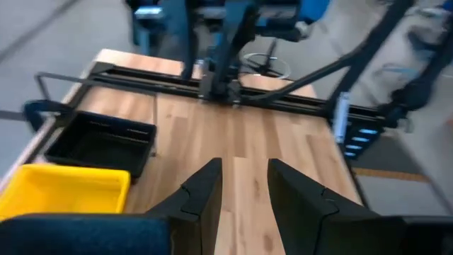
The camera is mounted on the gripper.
The separation between the fingertips and the black basket located at x=102, y=142 measures 18 inches.
To center on the yellow basket located at x=49, y=188, the arm must translate left.
The gripper's remaining advance to be level with the yellow basket located at x=49, y=188 is 8 inches.
Relative to where the jaws point in the wrist view, the yellow basket located at x=49, y=188 is 6 inches down.
